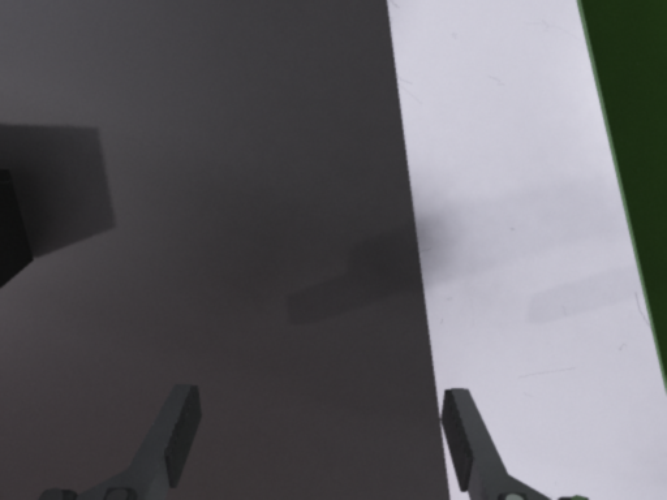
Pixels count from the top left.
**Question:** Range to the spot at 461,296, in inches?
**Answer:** 7 inches

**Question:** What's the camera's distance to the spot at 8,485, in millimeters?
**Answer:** 217 millimeters

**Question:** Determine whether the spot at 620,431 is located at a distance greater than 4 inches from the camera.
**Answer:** yep

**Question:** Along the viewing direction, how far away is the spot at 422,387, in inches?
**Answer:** 8 inches

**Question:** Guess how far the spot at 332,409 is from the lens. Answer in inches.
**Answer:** 8 inches

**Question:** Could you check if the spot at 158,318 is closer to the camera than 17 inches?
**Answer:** yep

